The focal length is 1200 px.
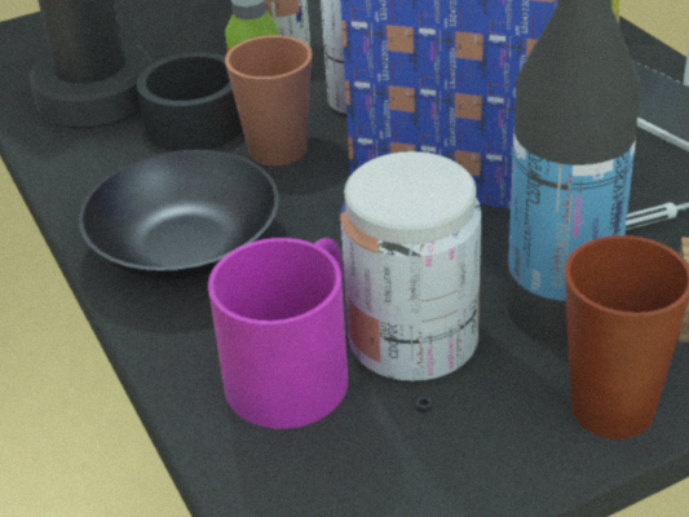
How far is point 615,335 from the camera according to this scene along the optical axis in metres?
0.693

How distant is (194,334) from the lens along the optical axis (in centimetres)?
85.4

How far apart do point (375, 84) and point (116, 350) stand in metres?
0.280

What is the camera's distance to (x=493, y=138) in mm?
912

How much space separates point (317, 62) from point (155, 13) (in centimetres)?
20.9

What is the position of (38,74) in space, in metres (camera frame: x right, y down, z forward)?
(-0.281, -0.169, 1.086)

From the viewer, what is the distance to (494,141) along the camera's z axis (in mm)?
913

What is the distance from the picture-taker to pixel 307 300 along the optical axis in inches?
32.00

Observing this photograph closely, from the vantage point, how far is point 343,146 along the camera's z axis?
1030 millimetres

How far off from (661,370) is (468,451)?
129mm

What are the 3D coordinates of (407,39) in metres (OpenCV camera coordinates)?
(0.047, -0.162, 0.880)

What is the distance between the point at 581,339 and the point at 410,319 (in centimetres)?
11.1

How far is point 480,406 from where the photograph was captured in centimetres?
78.7

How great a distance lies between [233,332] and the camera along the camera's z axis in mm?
738

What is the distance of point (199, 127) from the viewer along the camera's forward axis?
3.347ft

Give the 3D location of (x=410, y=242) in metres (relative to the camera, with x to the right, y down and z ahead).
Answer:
(0.040, -0.010, 0.730)
